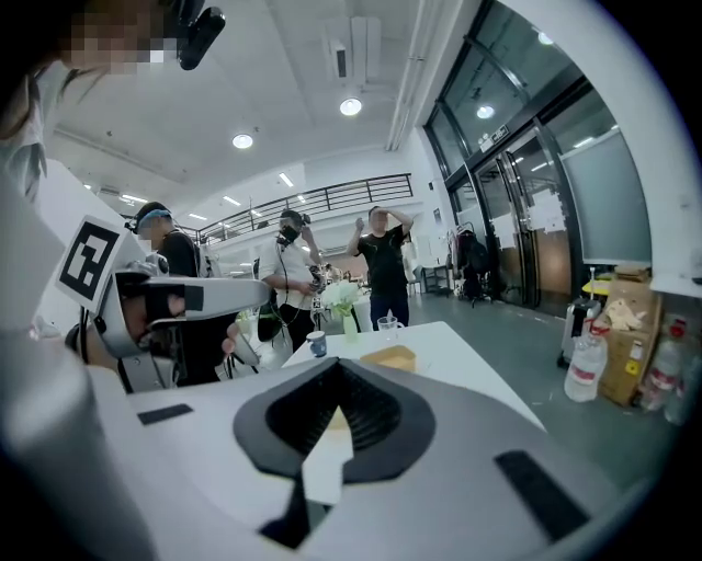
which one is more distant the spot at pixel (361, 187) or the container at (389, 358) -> the spot at pixel (361, 187)
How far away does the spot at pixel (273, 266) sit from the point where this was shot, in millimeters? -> roughly 1195 millimeters
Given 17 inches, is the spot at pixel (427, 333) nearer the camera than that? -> no
